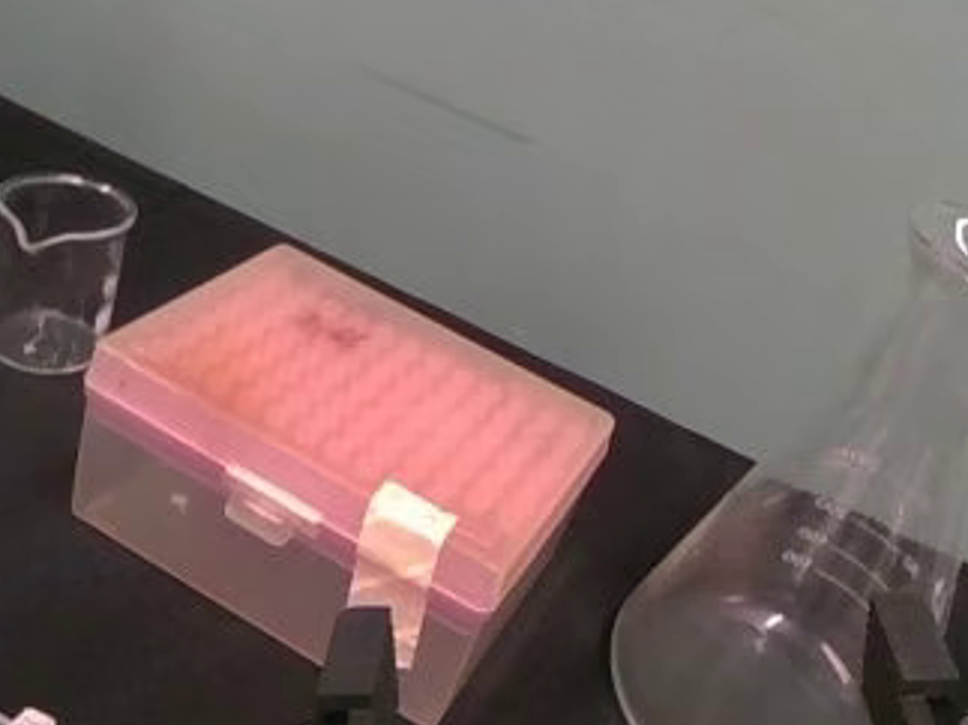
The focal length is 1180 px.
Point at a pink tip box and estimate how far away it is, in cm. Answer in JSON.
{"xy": [274, 414], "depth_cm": 28.5}
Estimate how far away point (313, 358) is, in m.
0.312
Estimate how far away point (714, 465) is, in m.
0.426
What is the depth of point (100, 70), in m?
0.795
